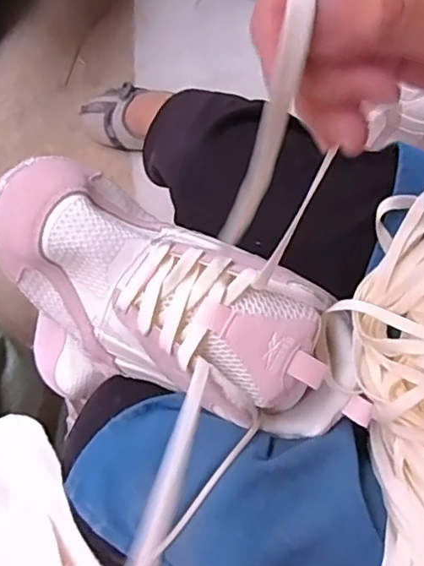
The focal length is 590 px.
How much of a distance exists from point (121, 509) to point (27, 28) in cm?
79.0

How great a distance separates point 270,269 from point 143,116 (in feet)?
1.61

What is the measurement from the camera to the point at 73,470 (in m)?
0.38

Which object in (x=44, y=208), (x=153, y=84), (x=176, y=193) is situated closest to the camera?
(x=44, y=208)

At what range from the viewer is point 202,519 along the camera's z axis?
13.42 inches

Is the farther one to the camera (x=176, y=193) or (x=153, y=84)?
(x=153, y=84)

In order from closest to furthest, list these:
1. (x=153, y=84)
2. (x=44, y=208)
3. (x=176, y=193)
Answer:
(x=44, y=208), (x=176, y=193), (x=153, y=84)

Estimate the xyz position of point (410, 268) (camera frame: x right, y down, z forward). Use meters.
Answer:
(0.119, -0.010, 0.345)

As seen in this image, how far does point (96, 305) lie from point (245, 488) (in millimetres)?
137

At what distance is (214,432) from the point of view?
1.197ft

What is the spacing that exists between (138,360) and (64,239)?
0.09 metres

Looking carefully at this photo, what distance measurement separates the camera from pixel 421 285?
340mm

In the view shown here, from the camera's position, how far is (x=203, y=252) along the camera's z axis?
13.41 inches

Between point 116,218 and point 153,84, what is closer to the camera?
point 116,218

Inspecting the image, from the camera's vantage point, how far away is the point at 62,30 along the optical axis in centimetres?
89.0

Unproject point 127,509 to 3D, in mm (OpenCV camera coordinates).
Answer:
(-51, 137, 368)

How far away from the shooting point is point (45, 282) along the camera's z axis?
0.35m

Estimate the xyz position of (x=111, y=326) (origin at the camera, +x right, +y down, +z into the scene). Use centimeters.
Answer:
(-5.9, 2.5, 34.8)

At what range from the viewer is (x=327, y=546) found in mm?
331

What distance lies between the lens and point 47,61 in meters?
0.88

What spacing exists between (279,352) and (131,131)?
1.703ft

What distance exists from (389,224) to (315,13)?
0.21 meters

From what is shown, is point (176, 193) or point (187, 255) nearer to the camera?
point (187, 255)
